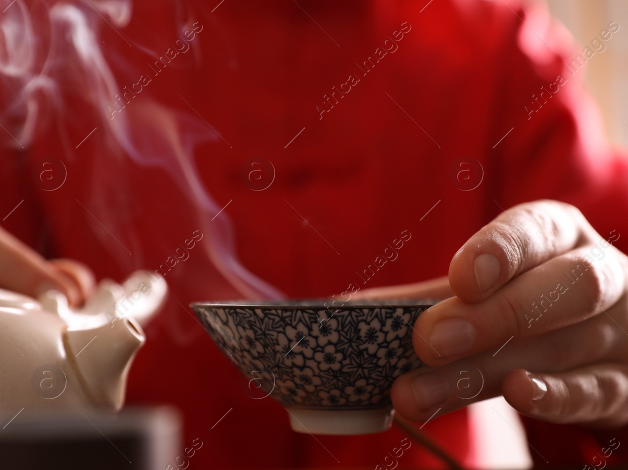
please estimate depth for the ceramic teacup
12.6 inches

